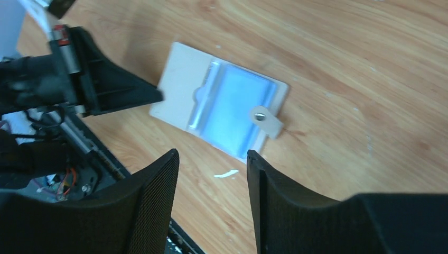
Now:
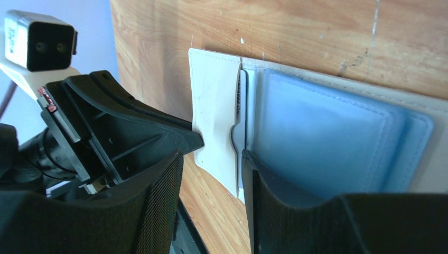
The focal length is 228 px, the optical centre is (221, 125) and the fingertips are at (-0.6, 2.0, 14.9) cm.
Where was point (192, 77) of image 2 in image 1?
[170, 59]
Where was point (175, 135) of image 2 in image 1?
[146, 90]
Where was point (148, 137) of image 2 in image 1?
[126, 86]
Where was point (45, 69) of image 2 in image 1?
[53, 13]
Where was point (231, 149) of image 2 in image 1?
[191, 102]
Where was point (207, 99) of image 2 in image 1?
[178, 73]
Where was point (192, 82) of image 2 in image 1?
[168, 62]
